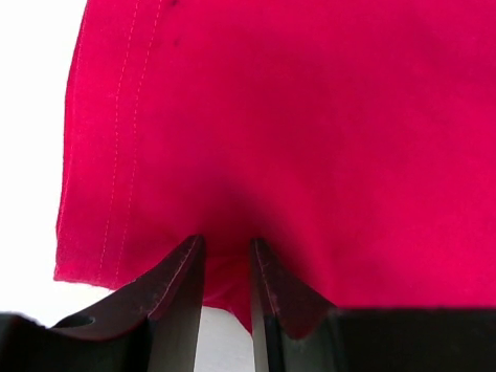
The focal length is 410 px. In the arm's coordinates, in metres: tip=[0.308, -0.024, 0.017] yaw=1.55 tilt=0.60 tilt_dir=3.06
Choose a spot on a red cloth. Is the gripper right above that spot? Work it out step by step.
Red cloth: at (358, 103)
Where the gripper would land: (226, 238)
Error right in the picture ~ 0.045 m
Error up in the picture ~ 0.050 m
Picture right, in the arm's axes = (cos(yaw), sin(yaw)) = (cos(1.55), sin(1.55)) = (0.021, 1.000)
Picture up, in the arm's axes = (-sin(yaw), cos(yaw)) = (-1.000, 0.021)
Move = error right * picture right + error up * picture up = 0.045 * (0.021, 1.000) + 0.050 * (-1.000, 0.021) = (-0.049, 0.046) m
Target = tip + move = (0.308, -0.024) + (-0.049, 0.046) = (0.259, 0.022) m
Length of the move = sqrt((-0.049)**2 + 0.046**2) = 0.067 m
Lined up (within 0.02 m)? 0.067 >= 0.02, so no
